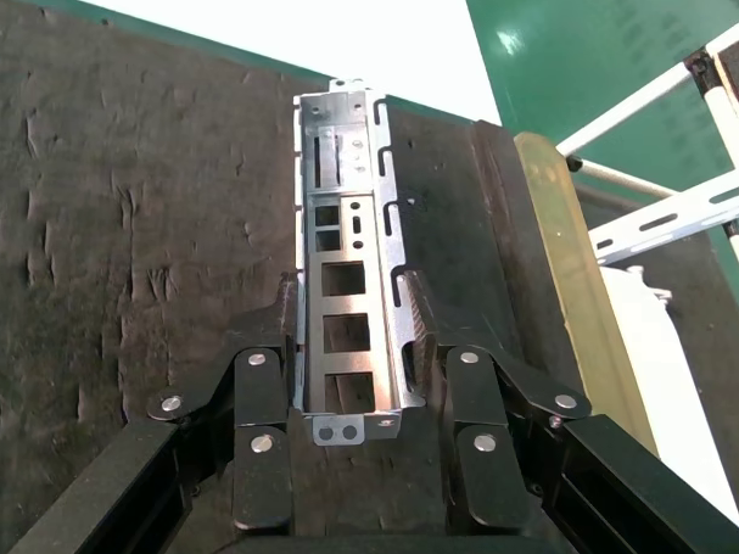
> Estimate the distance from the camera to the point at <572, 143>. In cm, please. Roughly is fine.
109
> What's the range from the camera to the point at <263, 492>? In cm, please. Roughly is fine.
8
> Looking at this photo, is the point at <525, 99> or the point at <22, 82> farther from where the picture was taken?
point at <525, 99>
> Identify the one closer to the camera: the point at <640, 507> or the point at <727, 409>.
point at <640, 507>
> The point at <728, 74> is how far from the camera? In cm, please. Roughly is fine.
83
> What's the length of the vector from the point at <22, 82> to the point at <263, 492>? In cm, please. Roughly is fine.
15
